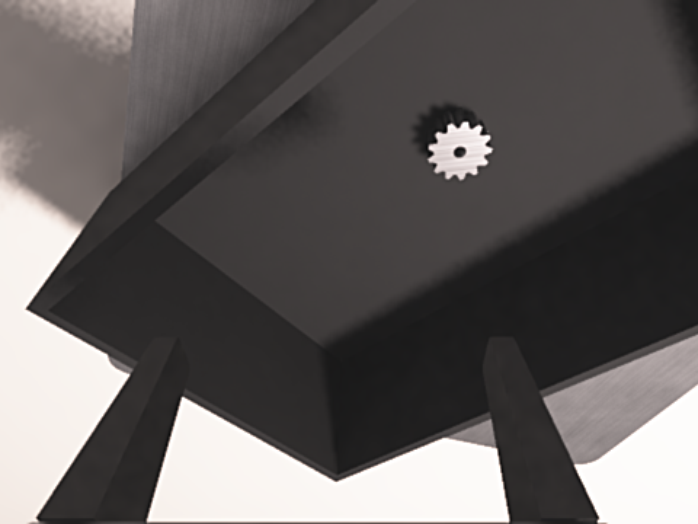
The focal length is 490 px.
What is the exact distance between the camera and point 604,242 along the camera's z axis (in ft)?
0.80

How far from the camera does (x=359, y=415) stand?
28.5 centimetres

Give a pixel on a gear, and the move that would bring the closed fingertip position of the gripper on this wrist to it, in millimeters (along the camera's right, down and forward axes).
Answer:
(454, 136), offset (48, -77, 72)

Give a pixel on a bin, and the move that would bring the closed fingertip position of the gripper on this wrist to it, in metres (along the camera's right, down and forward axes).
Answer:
(412, 270), offset (0.039, -0.020, 0.141)

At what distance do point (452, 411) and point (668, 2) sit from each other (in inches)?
7.74

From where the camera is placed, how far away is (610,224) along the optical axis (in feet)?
0.81

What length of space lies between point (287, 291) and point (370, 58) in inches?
5.47

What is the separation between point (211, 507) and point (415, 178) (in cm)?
39.7

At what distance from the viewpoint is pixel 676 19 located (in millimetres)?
189

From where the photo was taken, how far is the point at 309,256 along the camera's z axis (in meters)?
0.27

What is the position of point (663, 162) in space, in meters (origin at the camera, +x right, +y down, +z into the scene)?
(0.150, -0.047, 0.229)

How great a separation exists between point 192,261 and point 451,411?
0.504 feet

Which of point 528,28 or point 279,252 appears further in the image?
point 279,252

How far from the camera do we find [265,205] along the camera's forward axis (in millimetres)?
250

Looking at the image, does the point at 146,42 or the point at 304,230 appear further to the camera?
the point at 304,230

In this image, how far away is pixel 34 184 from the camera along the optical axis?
0.25m

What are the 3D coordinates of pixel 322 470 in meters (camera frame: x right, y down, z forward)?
(-0.014, 0.112, 0.265)

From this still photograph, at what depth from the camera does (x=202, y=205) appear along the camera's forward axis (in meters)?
0.25
